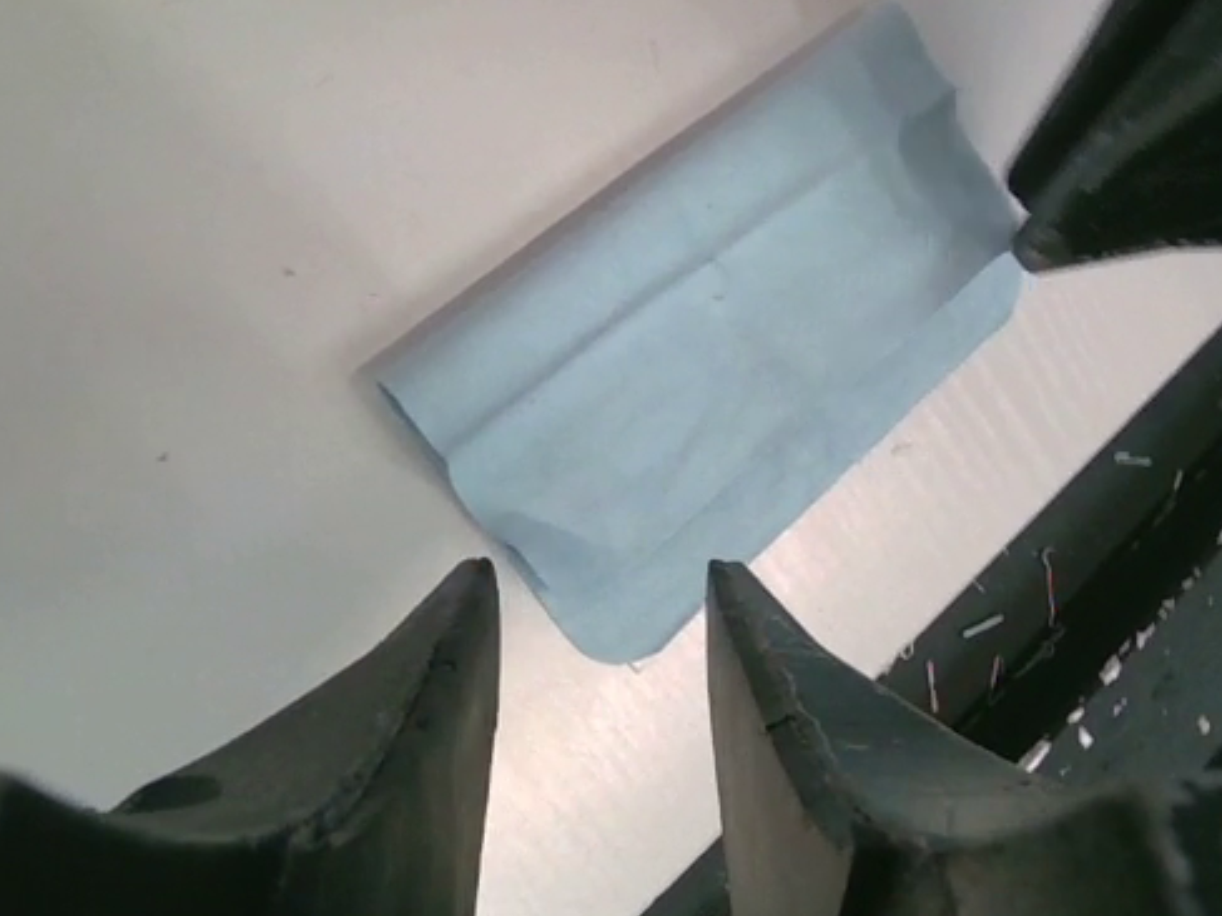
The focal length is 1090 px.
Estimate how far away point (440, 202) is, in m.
0.20
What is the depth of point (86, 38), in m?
0.17
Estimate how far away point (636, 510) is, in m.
0.21
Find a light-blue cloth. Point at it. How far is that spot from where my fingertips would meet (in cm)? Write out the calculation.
Where the fingertips would meet: pixel (600, 587), depth ≈ 14.9 cm
Light-blue cloth: pixel (663, 382), depth ≈ 21.2 cm
Ahead = object depth − fingertip depth = 21.2 − 14.9 = 6.3 cm
Right of the fingertips ≈ 1.1 cm
Down from the fingertips ≈ -3.3 cm
Straight-line distance = √(ahead² + right² + down²) = √(6.3² + 1.1² + (-3.3)²) = 7.2 cm
